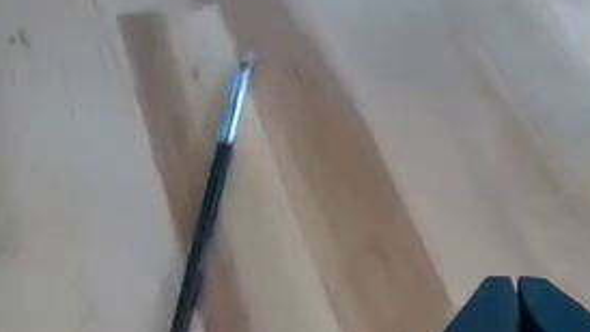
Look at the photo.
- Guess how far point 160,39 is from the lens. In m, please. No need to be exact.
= 0.33
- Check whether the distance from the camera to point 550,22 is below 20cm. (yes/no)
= no
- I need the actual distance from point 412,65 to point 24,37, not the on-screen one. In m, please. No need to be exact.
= 0.17
